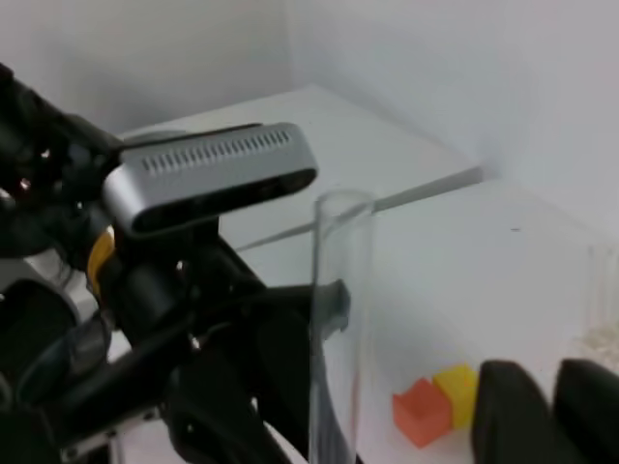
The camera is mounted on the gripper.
Could you tell me the width of the orange block at (422,411) (cm)? Round it. Leave out the unit. Answer: 5
Estimate the camera's range to the orange block at (422,411). Answer in cm. Round it. Leave out the unit. Answer: 49
